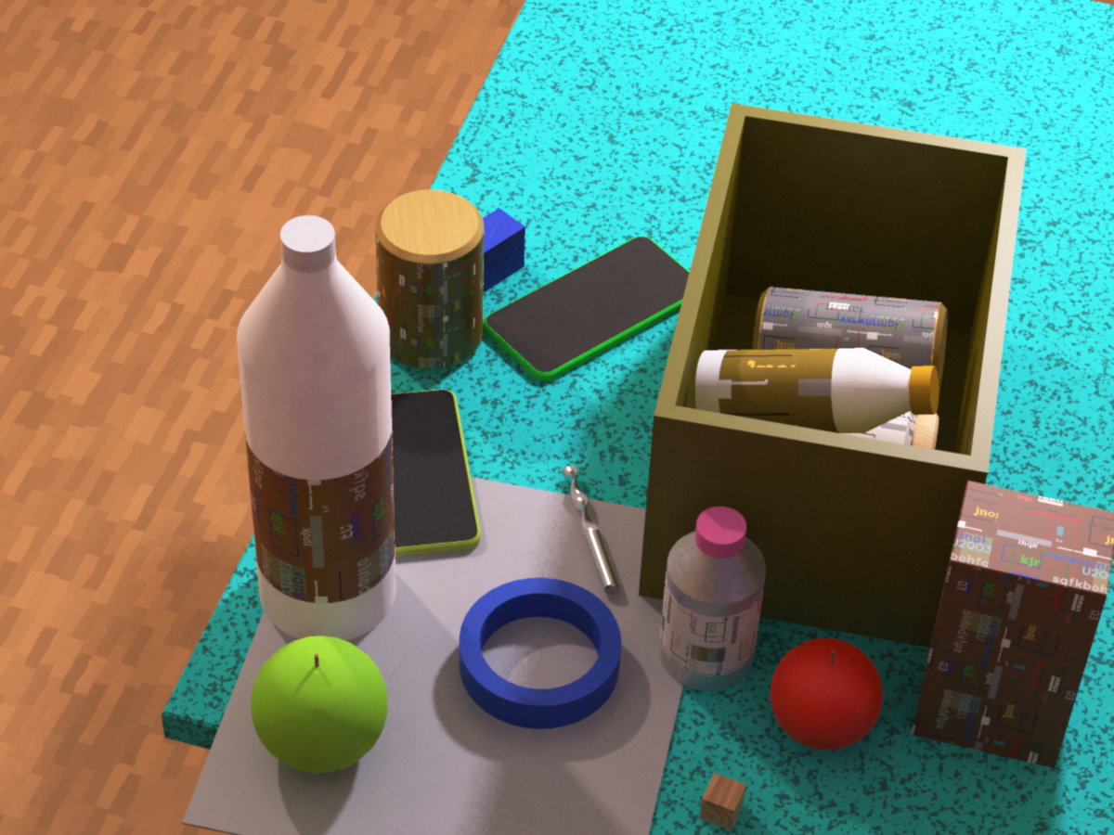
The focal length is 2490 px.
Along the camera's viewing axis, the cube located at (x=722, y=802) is 5 ft out.
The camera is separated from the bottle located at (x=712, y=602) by 5 ft.
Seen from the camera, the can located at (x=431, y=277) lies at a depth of 6 ft.
